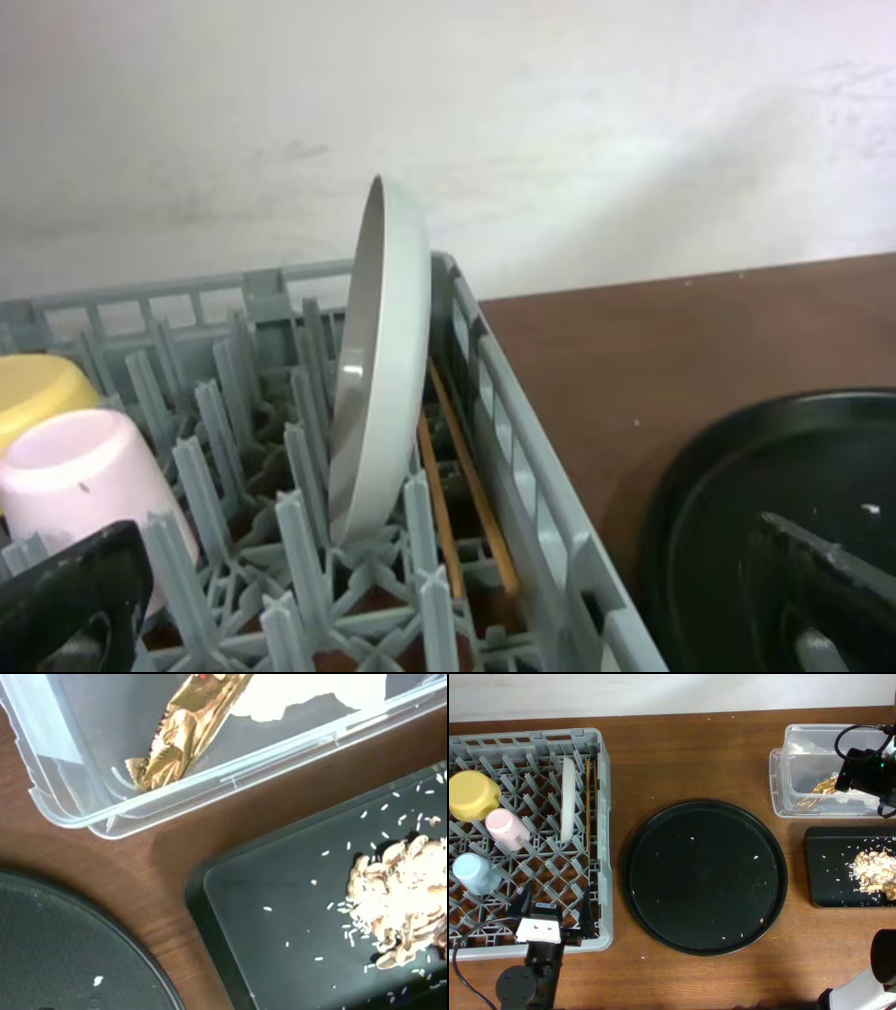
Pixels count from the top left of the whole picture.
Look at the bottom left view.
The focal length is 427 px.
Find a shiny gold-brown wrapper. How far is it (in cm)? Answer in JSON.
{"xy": [191, 724], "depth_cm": 29.1}
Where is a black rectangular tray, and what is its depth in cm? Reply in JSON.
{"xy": [268, 931], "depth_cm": 34.9}
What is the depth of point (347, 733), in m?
0.33
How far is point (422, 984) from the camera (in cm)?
35.5
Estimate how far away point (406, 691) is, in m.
0.32
